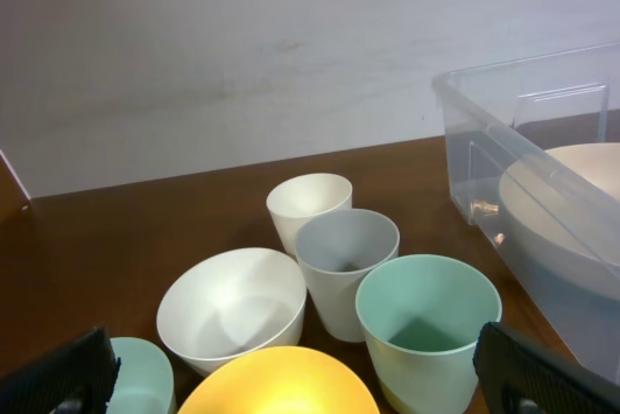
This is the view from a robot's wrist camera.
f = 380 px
Should a rope on the mint cup @ 427,297 be pulled rightwards to centre it in the frame?
No
Would the mint cup @ 427,297 survive a crop that discards the left half of the image?
Yes
